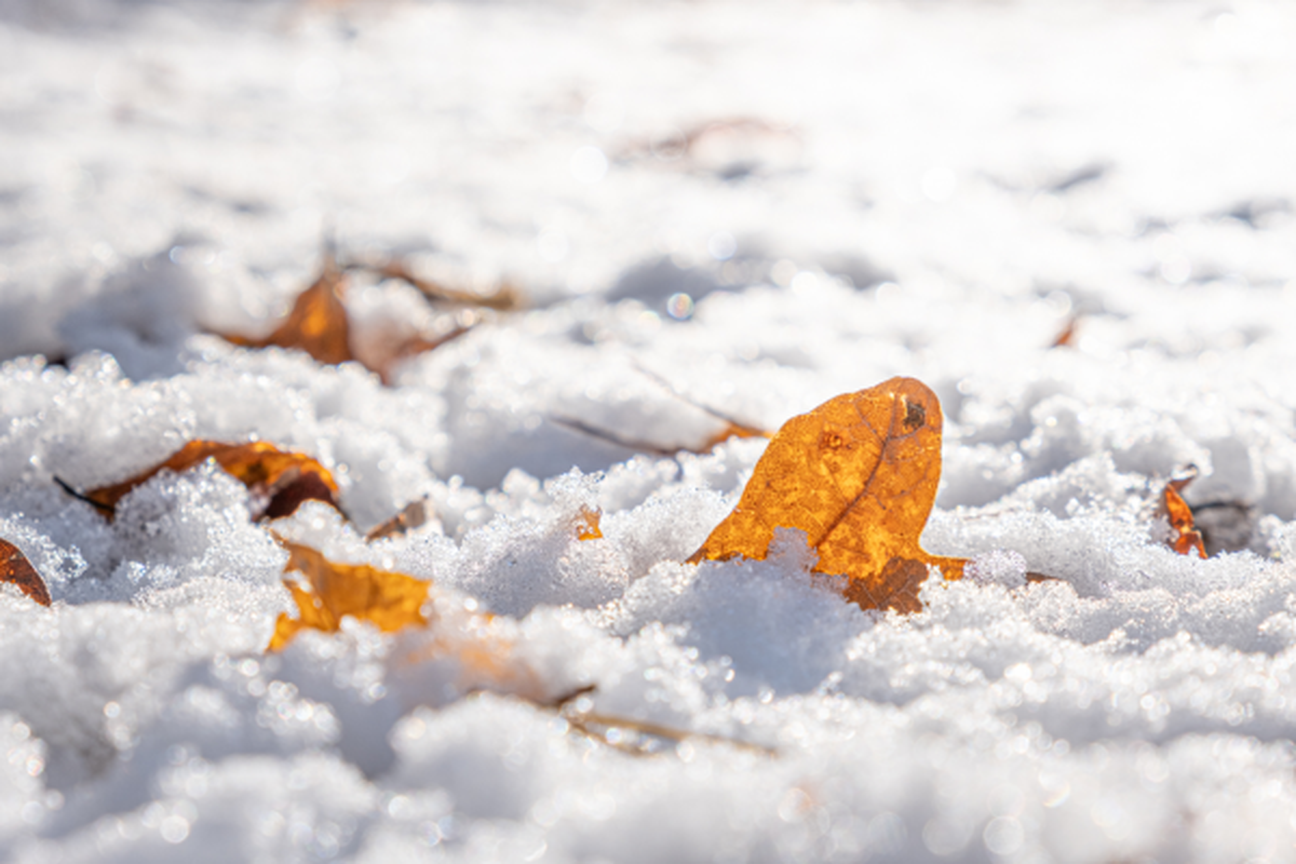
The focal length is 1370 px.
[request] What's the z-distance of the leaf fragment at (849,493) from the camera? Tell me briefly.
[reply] About 22.8cm.
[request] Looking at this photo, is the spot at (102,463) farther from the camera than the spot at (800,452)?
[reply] Yes
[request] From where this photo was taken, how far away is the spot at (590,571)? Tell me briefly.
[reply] 22.7cm or so.
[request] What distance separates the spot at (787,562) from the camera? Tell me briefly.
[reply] It's about 22.3cm away.
